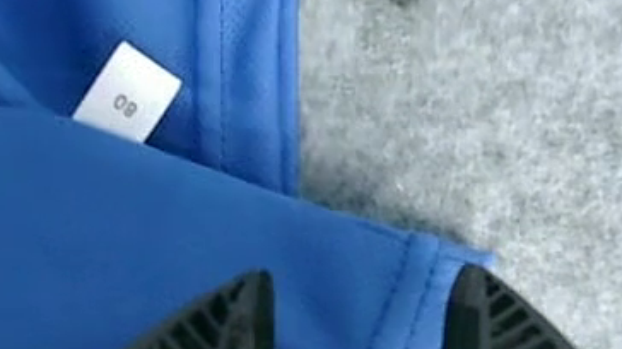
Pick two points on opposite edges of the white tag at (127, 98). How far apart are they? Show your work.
Physical size: about 1.6 cm
Opposite edges: (95, 78), (160, 119)
Apparent size = sqrt((160 - 95)^2 + (119 - 78)^2) = 77 px
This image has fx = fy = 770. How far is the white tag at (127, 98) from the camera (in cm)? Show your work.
Distance from the camera = focal length * physical size / apparent size = 770 * 1.6 / 77 = 16.0 cm
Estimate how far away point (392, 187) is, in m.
0.165
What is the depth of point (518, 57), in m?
0.163
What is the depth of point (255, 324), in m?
0.120
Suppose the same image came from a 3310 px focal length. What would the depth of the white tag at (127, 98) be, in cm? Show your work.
Distance from the camera = focal length * physical size / apparent size = 3310 * 1.6 / 77 = 68.8 cm
